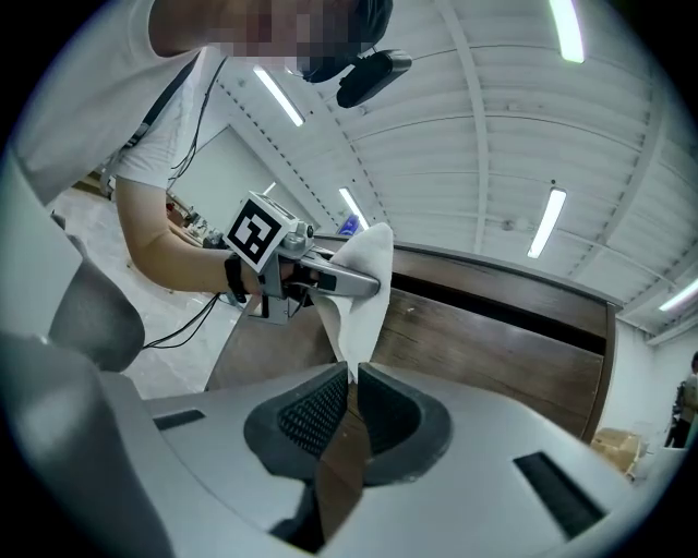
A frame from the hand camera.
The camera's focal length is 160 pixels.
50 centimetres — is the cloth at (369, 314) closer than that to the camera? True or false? True
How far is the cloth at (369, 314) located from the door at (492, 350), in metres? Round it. Roughly 0.17 metres
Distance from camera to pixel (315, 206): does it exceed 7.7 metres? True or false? False
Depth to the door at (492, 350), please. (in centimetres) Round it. Roughly 16 centimetres
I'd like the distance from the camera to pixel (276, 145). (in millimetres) Roughly 2899 millimetres
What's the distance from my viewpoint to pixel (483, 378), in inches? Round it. Roughly 6 inches
